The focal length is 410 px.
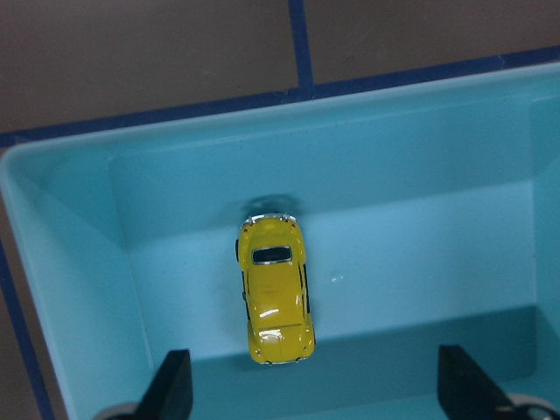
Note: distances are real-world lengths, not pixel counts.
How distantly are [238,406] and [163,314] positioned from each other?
0.309 feet

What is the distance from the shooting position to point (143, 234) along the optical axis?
29.2 cm

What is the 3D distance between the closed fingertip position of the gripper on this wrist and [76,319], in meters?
0.140

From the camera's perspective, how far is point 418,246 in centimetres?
29.9

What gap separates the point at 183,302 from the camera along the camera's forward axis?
30.2 cm

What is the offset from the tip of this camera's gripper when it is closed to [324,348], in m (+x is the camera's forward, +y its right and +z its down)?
(0.151, 0.021, 0.048)

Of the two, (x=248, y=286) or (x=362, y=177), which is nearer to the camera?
(x=248, y=286)

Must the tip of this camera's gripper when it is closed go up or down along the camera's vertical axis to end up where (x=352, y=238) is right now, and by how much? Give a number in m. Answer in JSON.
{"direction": "up", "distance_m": 0.037}

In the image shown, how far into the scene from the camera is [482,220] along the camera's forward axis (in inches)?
11.66

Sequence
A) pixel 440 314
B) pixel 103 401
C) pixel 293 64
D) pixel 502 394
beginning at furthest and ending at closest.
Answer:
pixel 440 314 → pixel 293 64 → pixel 103 401 → pixel 502 394

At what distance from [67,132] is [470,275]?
1.010 ft

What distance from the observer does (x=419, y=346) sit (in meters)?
0.312

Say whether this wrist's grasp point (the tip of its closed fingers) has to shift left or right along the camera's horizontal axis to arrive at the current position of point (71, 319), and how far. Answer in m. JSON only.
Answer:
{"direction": "left", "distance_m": 0.125}

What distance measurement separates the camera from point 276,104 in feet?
0.923

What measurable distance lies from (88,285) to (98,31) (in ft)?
0.550

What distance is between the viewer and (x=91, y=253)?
9.82 inches

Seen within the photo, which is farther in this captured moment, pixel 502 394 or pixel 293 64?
pixel 293 64

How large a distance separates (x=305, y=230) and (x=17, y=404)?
0.867 feet

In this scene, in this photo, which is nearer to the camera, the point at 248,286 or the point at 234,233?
the point at 248,286

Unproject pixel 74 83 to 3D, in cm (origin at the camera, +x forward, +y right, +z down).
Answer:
(27.7, -14.1, -8.6)

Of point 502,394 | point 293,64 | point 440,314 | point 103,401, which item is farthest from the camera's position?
point 440,314

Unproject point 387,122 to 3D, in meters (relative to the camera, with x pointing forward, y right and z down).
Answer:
(0.282, 0.073, -0.060)

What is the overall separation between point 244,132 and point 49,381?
0.800ft

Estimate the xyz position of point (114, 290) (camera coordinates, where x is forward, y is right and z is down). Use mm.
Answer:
(270, -111, 54)

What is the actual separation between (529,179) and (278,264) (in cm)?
19.1

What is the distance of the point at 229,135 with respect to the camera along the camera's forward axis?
0.281 meters

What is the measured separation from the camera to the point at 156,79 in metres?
0.278
